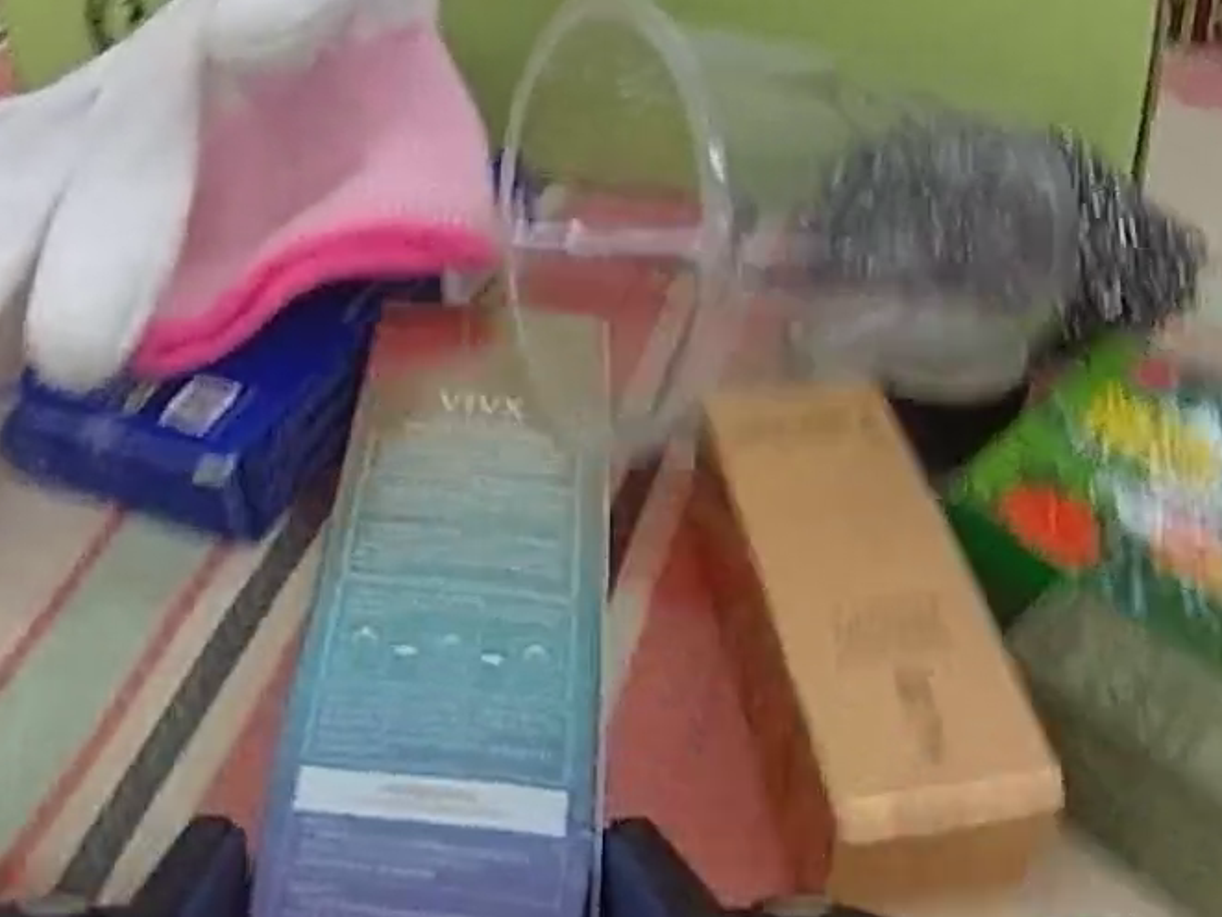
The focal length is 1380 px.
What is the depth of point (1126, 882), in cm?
16.5
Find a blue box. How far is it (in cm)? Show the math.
Location: (440, 723)
Edge pixels: (284, 729), (599, 755)
Size in the image = sqrt((599 - 284)^2 + (755 - 729)^2) = 316 px
Real size: about 3.3 cm
Depth = focal length * real size / size in the image = 1380 * 3.3 / 316 = 14.4 cm
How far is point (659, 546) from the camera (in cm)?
22.1
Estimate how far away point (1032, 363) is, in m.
0.220
